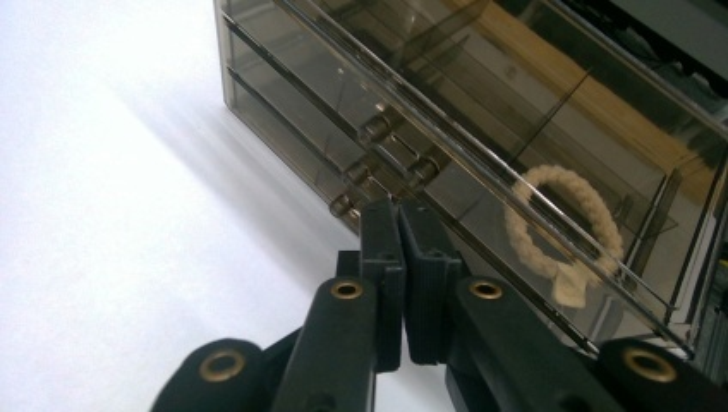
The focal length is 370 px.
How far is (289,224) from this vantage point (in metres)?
0.215

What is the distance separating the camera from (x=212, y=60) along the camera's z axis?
254mm

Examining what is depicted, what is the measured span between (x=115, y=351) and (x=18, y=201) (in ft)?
0.306

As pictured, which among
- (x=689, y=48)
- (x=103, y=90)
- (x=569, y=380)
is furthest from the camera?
(x=689, y=48)

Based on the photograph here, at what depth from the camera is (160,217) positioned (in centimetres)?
20.0

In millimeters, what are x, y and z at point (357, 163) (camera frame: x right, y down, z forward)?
(-3, -20, 181)

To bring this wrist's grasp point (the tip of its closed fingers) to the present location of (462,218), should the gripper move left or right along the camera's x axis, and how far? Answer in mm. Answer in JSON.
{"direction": "right", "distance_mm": 31}

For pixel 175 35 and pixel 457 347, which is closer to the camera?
pixel 457 347

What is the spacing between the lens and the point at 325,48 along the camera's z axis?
5.92 inches

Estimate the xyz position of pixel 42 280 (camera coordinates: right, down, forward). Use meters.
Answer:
(-0.151, 0.035, 0.174)

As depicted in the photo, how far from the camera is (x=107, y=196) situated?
0.198 metres

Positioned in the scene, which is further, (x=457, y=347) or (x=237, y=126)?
(x=237, y=126)

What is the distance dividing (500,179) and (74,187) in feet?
0.692

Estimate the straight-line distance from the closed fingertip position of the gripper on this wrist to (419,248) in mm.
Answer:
34

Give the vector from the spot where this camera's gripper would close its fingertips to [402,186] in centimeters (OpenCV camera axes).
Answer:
(0.9, -1.5, 5.3)

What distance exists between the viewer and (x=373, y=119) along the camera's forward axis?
154 mm

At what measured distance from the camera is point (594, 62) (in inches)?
7.91

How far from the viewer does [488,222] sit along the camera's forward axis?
136 mm

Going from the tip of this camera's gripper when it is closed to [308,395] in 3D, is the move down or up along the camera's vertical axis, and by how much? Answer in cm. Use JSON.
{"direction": "down", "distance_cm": 1.7}

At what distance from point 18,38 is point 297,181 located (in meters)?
0.192

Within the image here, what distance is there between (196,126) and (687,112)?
271 mm

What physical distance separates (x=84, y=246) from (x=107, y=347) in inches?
2.06

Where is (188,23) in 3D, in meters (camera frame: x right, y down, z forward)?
(-0.125, -0.130, 0.264)

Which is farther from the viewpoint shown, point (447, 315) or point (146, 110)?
point (146, 110)

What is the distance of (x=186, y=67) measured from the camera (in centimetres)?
24.7

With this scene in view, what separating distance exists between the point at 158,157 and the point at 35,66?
96 millimetres

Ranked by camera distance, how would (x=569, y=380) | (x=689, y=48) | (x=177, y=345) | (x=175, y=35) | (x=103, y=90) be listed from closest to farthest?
1. (x=569, y=380)
2. (x=177, y=345)
3. (x=103, y=90)
4. (x=175, y=35)
5. (x=689, y=48)
